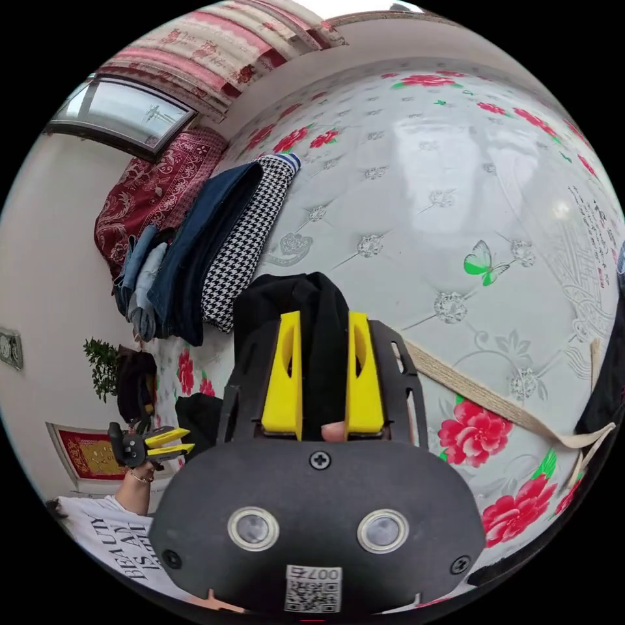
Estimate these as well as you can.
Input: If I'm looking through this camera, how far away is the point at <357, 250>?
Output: About 11.9 in
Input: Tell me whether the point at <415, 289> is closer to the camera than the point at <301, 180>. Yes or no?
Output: Yes
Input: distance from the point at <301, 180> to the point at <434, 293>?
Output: About 17.7 in
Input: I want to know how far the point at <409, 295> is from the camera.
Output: About 9.7 in
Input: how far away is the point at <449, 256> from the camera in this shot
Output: About 8.6 in
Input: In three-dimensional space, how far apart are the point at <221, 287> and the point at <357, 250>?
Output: About 11.6 in
